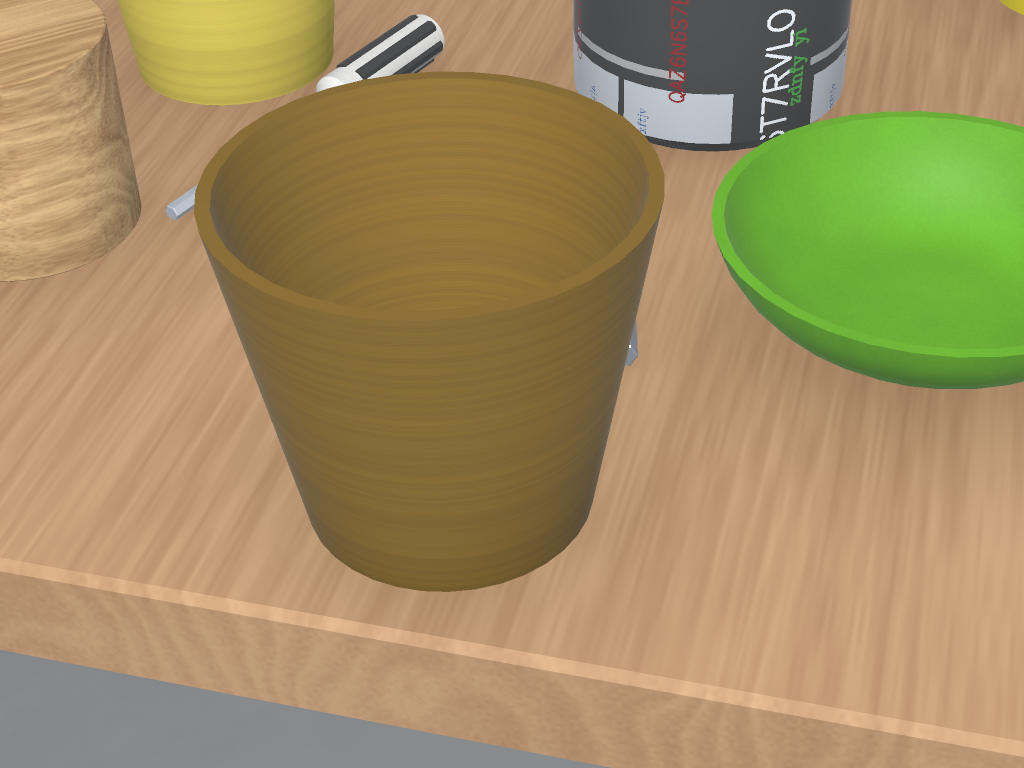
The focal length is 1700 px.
(1) What is the distance between the camera and the cup at <443, 394>? Use a full sentence.
Solution: The cup at <443, 394> sits 12.1 in from the camera.
(2) gripper aperture needed for the cup at <443, 394>? Use a full sentence.
Solution: From the image, the width of the cup at <443, 394> is estimated at 3.2 in.
(3) Quick check: how far is the bowl at <886, 244> from the cup at <443, 394>? Use a full sentence.
Solution: The distance separating the bowl at <886, 244> and the cup at <443, 394> is roughly 7.0 in.
